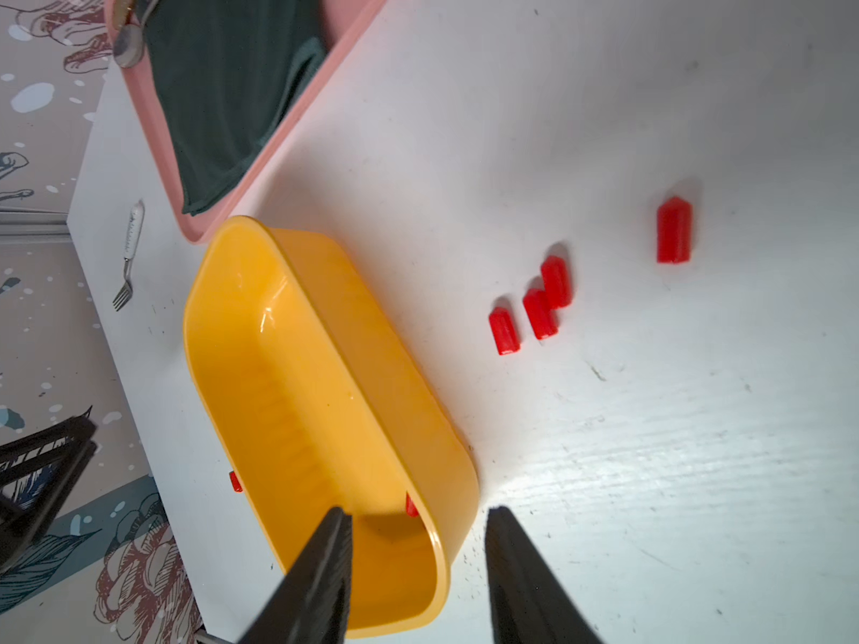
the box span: 0.242 m
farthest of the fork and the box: the fork
